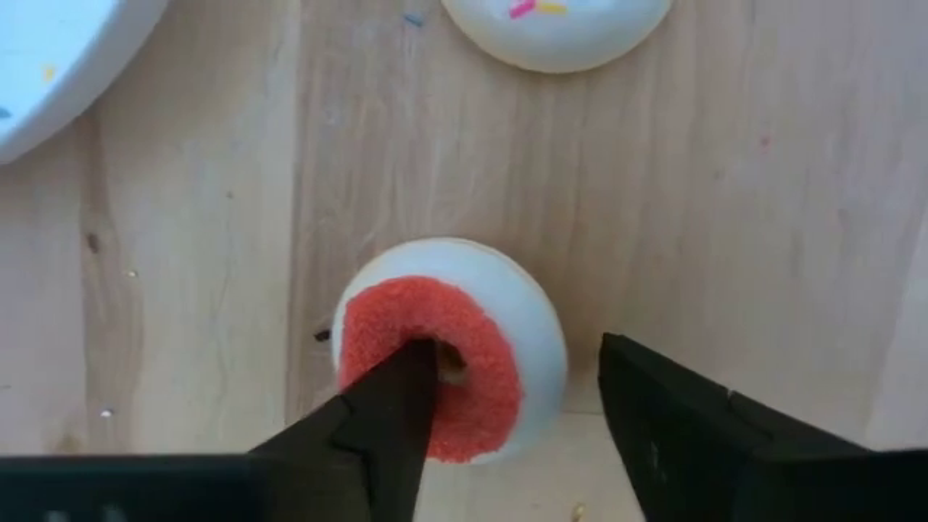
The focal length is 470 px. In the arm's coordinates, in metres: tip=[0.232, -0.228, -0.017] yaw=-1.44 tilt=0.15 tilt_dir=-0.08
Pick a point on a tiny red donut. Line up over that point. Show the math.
Tiny red donut: at (451, 348)
Spot straight below the gripper: (511, 348)
Gap right in the image: about -0.013 m
Gap up in the image: about 0.007 m
Image right, in the arm's axes = (cos(yaw), sin(yaw)) = (cos(-1.44), sin(-1.44)) = (0.130, -0.991)
Image up, in the arm's axes = (-sin(yaw), cos(yaw)) = (0.991, 0.130)
Move = gap right * image right + gap up * image up = -0.013 * (0.130, -0.991) + 0.007 * (0.991, 0.130) = (0.005, 0.014) m
Target = tip + move = (0.232, -0.228) + (0.005, 0.014) = (0.237, -0.214) m
Length of the move = sqrt(0.005^2 + 0.014^2) = 0.015 m
Lined up to begin with (within 0.02 m)? 0.015 < 0.02, so yes
